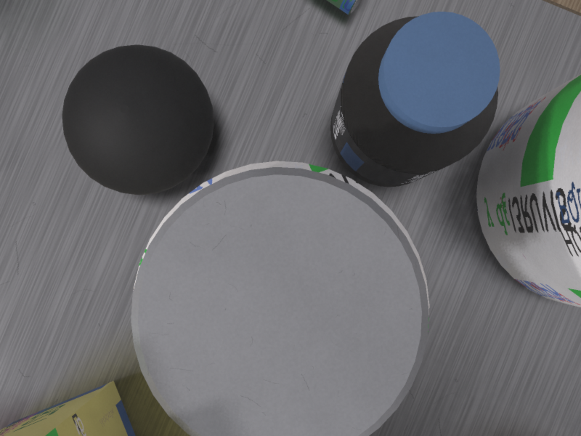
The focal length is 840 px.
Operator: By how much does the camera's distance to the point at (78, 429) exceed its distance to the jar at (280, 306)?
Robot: Around 6.5 centimetres.
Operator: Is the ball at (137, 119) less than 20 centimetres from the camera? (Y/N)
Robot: N.
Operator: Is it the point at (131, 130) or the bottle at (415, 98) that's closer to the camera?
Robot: The bottle at (415, 98).
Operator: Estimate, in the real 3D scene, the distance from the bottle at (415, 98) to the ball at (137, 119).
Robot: Around 10.3 centimetres.
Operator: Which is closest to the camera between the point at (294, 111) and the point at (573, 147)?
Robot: The point at (573, 147).
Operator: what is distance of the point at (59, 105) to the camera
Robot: Around 33.2 centimetres.
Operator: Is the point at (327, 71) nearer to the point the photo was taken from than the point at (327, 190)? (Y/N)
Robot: N.
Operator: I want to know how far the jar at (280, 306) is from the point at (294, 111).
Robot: Around 14.5 centimetres.
